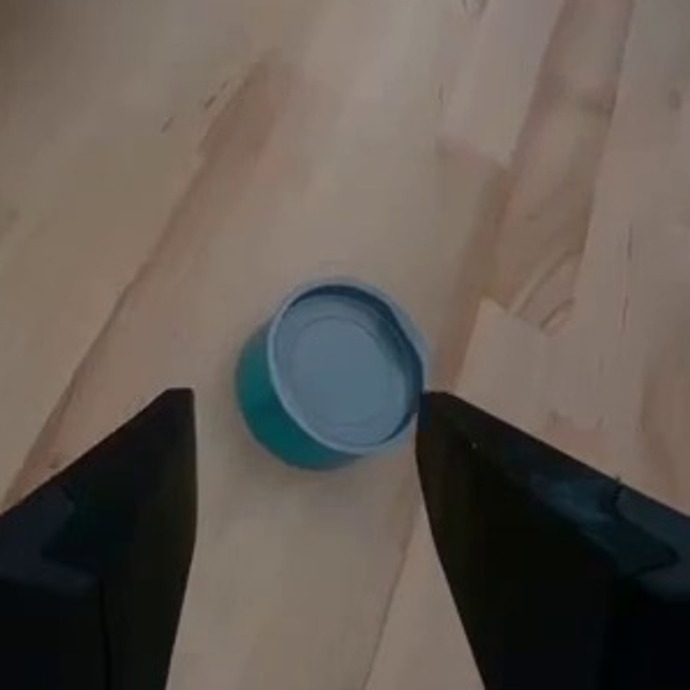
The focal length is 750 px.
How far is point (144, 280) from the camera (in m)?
0.288
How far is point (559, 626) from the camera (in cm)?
6.9
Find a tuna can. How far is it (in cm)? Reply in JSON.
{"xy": [335, 372], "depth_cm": 27.3}
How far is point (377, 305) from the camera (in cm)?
28.5
